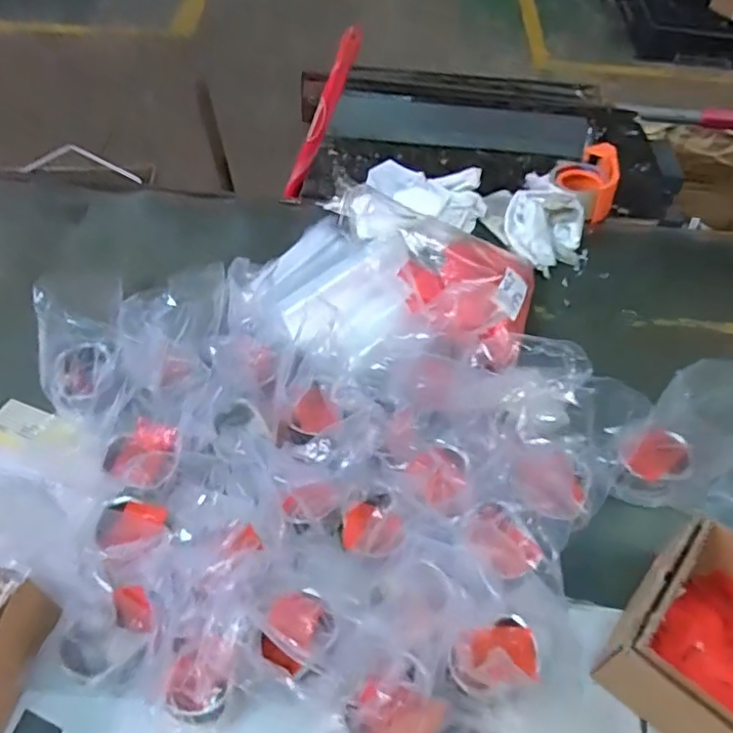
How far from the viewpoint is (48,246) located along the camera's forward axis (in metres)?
0.808

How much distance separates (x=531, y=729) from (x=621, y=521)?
0.240m

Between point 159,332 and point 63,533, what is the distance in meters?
0.205

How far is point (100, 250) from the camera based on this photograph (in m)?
0.823

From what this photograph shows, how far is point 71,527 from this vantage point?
55.0 cm

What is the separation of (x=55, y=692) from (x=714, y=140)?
1.464 metres

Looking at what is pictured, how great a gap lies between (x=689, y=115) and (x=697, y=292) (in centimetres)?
48.3

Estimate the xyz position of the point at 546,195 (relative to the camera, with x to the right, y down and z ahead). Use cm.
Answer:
(25.8, -24.6, 86.8)

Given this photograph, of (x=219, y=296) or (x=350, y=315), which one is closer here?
(x=219, y=296)

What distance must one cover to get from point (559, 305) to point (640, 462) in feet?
0.883

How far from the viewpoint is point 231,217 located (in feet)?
2.846

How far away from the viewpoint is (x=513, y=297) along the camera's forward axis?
72.8cm

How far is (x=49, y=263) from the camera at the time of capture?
31.20 inches

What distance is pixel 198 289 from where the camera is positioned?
24.46 inches

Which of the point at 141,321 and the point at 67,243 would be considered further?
the point at 67,243

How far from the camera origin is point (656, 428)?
1.853ft

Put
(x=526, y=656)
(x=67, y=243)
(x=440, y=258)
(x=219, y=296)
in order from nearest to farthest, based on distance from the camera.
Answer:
(x=526, y=656)
(x=219, y=296)
(x=440, y=258)
(x=67, y=243)

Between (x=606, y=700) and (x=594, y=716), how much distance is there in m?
0.017

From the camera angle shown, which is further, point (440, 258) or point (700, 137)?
point (700, 137)

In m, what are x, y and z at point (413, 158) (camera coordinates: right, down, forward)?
(0.078, -0.349, 1.014)

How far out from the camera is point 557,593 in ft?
1.698

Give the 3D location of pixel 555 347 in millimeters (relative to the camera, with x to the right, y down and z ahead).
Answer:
(181, -18, 579)

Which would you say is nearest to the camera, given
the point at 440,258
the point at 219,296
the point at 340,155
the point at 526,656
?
the point at 526,656
